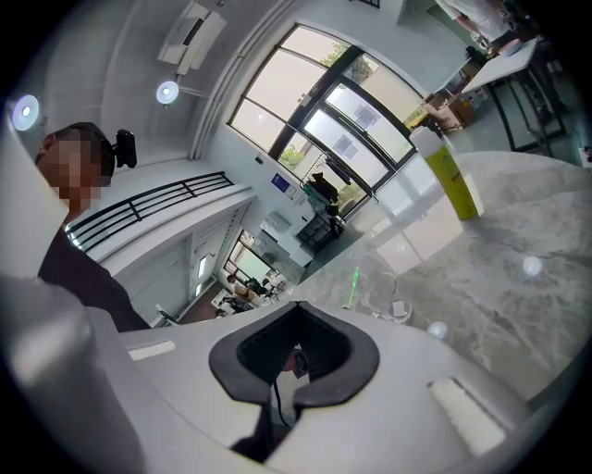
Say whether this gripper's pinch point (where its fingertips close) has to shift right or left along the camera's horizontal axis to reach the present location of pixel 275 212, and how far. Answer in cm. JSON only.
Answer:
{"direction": "left", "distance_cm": 61.4}

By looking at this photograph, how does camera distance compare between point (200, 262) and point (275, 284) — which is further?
point (275, 284)

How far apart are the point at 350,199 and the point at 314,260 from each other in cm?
169.3

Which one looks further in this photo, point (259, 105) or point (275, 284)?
point (275, 284)

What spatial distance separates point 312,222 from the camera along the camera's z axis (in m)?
3.376

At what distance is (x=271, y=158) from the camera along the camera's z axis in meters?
3.163

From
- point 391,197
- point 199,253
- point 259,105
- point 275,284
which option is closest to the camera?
point 391,197

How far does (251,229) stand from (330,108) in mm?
3814

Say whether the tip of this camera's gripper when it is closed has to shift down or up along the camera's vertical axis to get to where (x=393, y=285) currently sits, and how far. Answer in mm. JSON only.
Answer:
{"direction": "down", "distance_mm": 86}

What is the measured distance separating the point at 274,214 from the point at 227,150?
221.6 cm

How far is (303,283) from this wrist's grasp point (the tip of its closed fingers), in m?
0.750

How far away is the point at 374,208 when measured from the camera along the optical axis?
243.4 centimetres

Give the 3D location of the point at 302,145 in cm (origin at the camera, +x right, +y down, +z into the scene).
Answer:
(9.8, -203.0, 295.9)

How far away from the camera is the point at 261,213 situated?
3803mm

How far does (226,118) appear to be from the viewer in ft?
9.497

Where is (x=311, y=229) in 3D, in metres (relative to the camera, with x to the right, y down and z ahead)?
(0.311, -0.089, 3.443)

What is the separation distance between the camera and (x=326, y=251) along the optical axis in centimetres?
302.5

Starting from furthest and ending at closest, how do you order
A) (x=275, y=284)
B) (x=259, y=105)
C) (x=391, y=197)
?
1. (x=275, y=284)
2. (x=259, y=105)
3. (x=391, y=197)

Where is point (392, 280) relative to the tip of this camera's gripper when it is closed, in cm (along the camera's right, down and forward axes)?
(26.0, 7.7, 21.8)

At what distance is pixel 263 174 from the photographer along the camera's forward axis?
3290 mm

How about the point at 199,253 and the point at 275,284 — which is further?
the point at 275,284

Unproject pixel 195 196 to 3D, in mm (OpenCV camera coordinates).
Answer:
(-2203, -769, 2546)

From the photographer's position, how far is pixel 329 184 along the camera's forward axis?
9.425 feet

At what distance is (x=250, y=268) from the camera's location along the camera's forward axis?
541.0 cm

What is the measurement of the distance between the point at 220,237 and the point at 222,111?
12.141 feet

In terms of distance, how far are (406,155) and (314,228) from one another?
2.700m

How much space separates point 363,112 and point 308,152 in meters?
1.514
